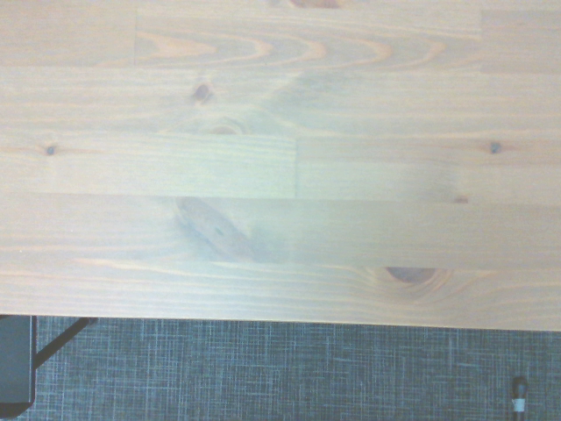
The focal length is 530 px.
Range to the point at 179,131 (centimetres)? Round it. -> 37 centimetres
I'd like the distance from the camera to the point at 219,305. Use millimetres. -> 367 millimetres
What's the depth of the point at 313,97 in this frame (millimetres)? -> 372 millimetres
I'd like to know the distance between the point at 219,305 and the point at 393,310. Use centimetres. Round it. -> 12 centimetres
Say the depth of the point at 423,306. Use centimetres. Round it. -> 36 centimetres
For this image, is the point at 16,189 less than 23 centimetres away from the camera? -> No
